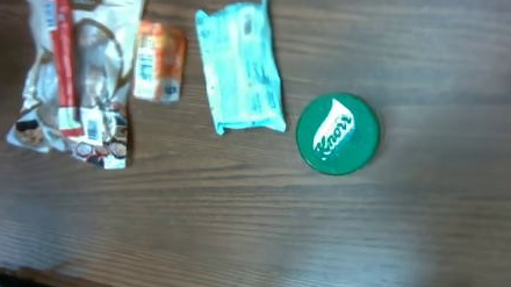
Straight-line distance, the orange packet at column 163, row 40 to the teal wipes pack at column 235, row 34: 2.7 inches.
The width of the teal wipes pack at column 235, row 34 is 2.8 inches.
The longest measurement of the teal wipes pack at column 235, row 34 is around 4.8 inches.
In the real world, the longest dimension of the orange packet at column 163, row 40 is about 2.9 inches.
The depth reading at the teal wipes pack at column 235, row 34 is 14.4 inches.
